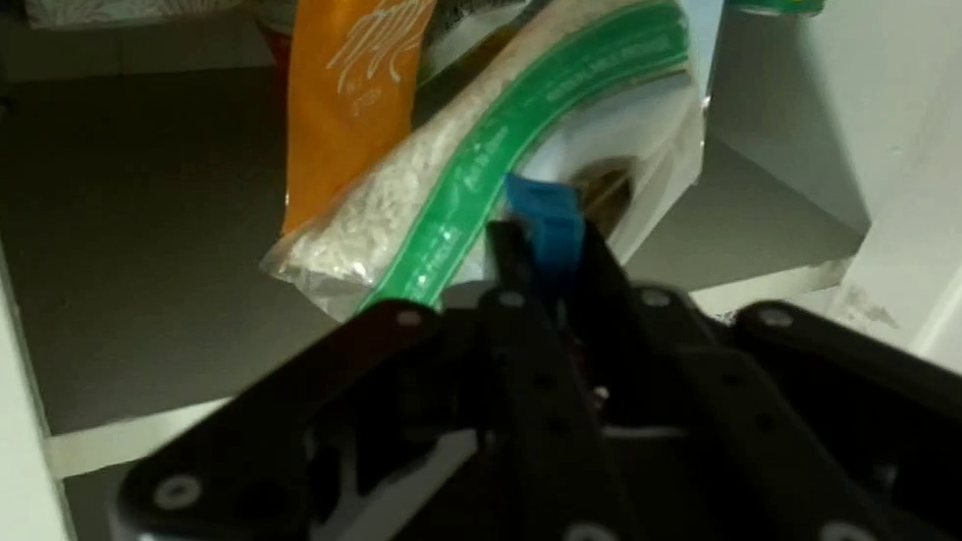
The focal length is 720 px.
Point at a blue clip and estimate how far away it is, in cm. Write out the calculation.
Location: (542, 200)
Opposite edges: (528, 234), (581, 214)
Size in the image = sqrt((581 - 528)**2 + (234 - 214)**2) = 57 px
Actual size ~ 1.2 cm
Depth = focal length * actual size / size in the image = 720 * 1.2 / 57 = 15.2 cm
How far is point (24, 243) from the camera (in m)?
0.339
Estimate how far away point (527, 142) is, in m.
0.178
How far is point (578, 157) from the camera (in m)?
0.180
